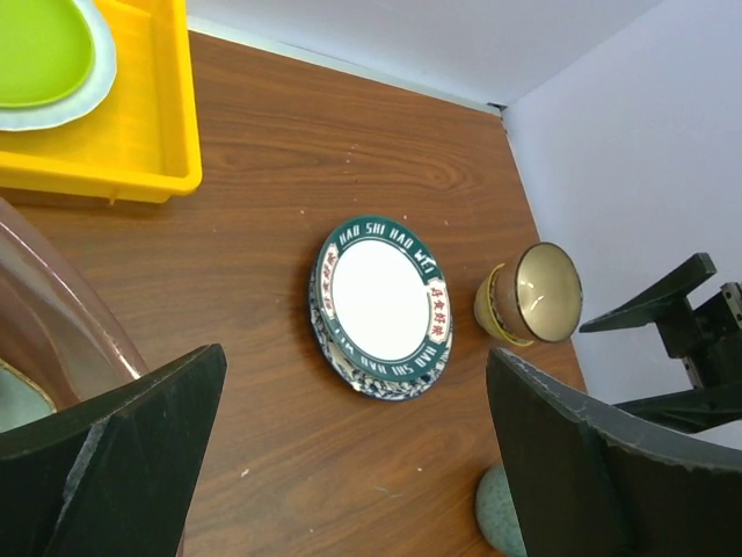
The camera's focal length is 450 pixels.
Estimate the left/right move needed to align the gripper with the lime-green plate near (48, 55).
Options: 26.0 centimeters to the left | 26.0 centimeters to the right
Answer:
26.0 centimeters to the left
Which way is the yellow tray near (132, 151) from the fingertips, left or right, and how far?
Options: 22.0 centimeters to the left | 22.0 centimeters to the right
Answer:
22.0 centimeters to the left
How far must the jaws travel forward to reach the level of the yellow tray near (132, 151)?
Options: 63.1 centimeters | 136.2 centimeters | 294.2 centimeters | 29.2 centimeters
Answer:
29.2 centimeters
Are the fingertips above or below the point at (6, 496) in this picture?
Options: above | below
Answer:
above
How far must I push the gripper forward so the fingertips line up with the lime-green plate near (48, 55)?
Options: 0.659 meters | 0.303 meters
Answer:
0.303 meters
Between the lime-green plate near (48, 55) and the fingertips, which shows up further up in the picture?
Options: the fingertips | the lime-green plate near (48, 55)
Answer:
the lime-green plate near (48, 55)
